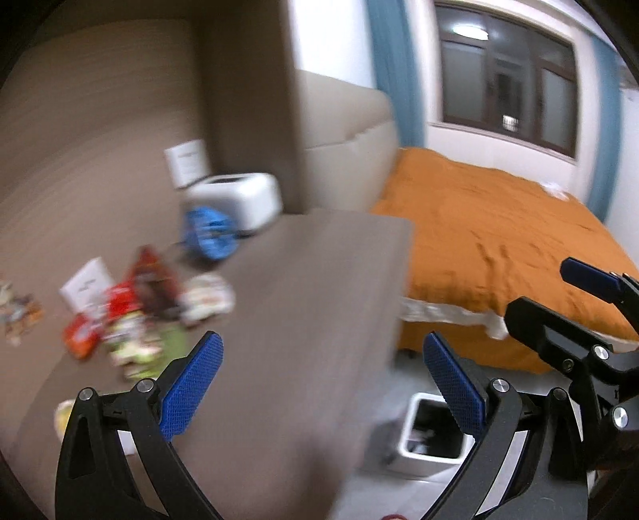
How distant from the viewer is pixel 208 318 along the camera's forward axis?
0.277 m

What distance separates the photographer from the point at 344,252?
364 millimetres

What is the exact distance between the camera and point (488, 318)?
64.8cm

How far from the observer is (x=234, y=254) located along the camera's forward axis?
0.388 meters

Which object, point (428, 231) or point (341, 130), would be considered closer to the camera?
point (341, 130)

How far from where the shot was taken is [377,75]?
1.598m

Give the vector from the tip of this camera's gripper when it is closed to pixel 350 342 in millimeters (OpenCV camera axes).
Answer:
(31, 39, 109)

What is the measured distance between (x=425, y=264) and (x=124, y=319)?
2.534 ft

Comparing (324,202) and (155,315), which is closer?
(155,315)

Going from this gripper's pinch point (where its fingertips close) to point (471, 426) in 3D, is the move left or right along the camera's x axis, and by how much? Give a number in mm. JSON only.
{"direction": "right", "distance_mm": 52}

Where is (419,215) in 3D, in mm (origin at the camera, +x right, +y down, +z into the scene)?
(432, -229, 979)

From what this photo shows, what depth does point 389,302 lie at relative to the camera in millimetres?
276

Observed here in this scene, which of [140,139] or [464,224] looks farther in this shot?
[464,224]

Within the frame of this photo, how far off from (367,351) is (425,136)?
231.5cm

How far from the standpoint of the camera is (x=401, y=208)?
1.024 metres

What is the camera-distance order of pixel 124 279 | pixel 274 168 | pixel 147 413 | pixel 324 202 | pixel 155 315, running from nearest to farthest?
pixel 147 413, pixel 155 315, pixel 124 279, pixel 274 168, pixel 324 202

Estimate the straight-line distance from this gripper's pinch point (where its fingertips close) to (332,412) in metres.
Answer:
0.101

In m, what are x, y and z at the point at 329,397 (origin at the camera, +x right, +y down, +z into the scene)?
(0.009, 0.112, 0.193)

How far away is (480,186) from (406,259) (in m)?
1.384

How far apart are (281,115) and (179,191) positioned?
0.821 feet

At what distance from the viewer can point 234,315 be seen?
0.918ft

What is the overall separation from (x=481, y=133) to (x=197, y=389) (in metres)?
2.565

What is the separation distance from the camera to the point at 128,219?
0.327m

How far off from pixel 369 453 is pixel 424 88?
2.620m

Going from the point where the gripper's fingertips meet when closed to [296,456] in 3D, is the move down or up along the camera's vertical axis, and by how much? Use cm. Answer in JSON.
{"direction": "down", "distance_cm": 11.2}

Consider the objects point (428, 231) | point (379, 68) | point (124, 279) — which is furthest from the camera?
point (379, 68)

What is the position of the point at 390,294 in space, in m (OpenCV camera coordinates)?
(0.086, 0.031, 0.286)
